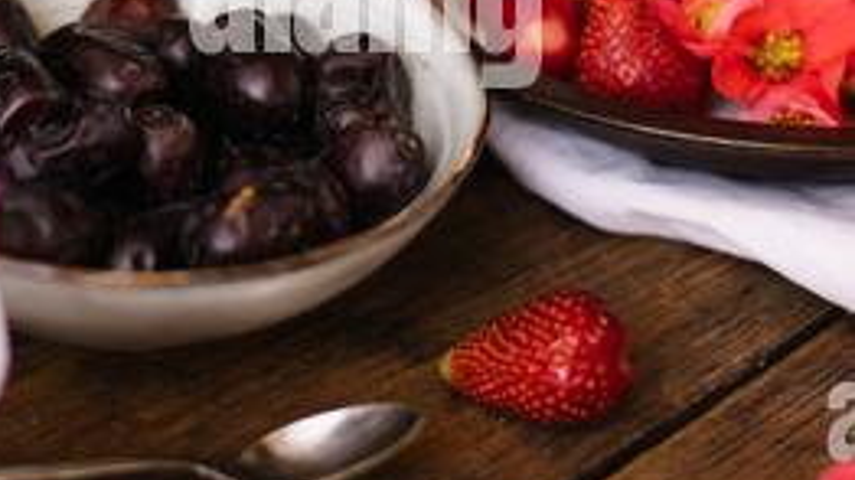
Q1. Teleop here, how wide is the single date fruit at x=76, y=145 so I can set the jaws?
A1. 1.9 centimetres.

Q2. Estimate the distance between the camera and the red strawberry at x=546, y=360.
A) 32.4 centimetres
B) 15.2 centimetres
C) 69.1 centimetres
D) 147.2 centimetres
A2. C) 69.1 centimetres

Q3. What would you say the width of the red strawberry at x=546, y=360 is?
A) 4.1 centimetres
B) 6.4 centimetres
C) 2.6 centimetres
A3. C) 2.6 centimetres

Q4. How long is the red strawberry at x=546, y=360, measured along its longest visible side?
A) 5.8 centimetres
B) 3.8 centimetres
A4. B) 3.8 centimetres

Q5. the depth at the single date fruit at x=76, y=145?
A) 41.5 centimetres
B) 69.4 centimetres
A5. B) 69.4 centimetres

